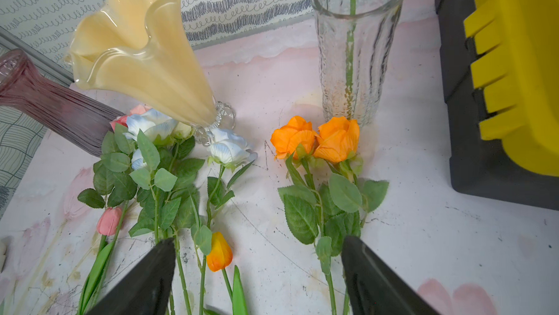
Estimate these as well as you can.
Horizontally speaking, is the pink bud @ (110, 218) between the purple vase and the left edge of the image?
No

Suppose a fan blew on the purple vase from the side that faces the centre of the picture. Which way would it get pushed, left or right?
Left

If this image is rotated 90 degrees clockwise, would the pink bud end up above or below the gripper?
Above

